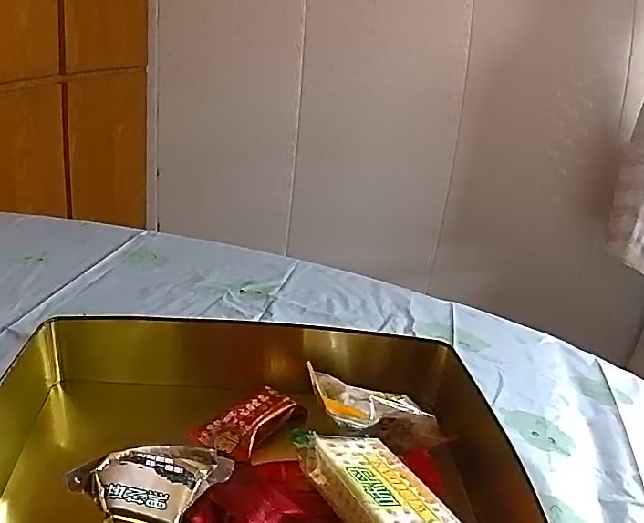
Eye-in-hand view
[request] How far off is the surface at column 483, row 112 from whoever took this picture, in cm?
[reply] 130 centimetres.
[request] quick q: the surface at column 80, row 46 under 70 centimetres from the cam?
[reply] No.
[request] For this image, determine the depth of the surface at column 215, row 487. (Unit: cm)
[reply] 25 centimetres.
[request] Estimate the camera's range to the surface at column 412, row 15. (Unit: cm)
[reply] 126 centimetres.
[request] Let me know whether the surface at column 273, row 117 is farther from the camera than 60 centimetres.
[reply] Yes.
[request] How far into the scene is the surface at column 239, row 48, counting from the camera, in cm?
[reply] 138 centimetres.
